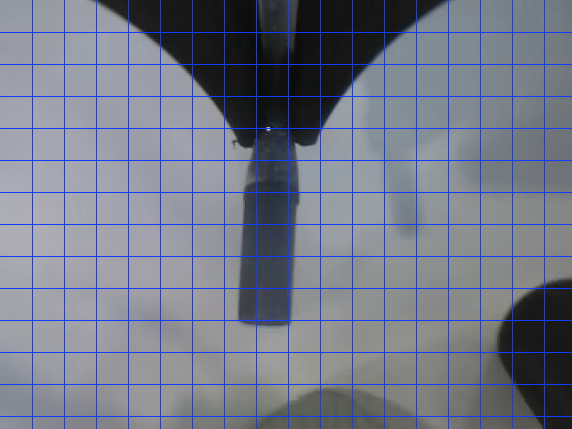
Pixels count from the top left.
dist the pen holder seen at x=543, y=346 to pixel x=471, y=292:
48 mm
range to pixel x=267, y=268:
99 mm
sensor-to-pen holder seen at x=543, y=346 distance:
226 mm
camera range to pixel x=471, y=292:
262 mm
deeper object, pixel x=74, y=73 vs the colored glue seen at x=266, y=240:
Pixel x=74, y=73
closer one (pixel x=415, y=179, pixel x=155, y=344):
Pixel x=415, y=179
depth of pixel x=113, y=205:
263 mm
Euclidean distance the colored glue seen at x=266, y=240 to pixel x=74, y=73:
197 mm
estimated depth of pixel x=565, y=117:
228 mm
